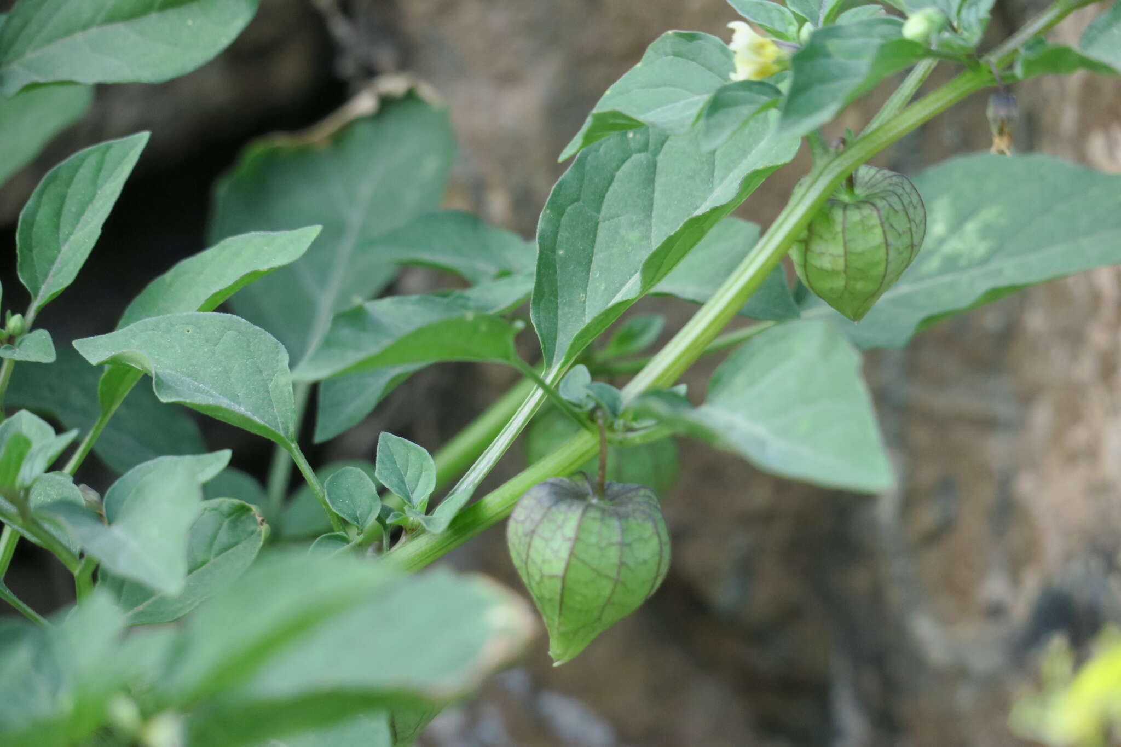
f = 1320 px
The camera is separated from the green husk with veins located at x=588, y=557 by 19.8 cm.
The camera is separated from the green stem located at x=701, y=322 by 21.0 cm.
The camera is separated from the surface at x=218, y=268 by 22.5 cm.
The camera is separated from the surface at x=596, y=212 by 23.1 cm.
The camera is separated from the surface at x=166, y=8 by 26.4 cm.
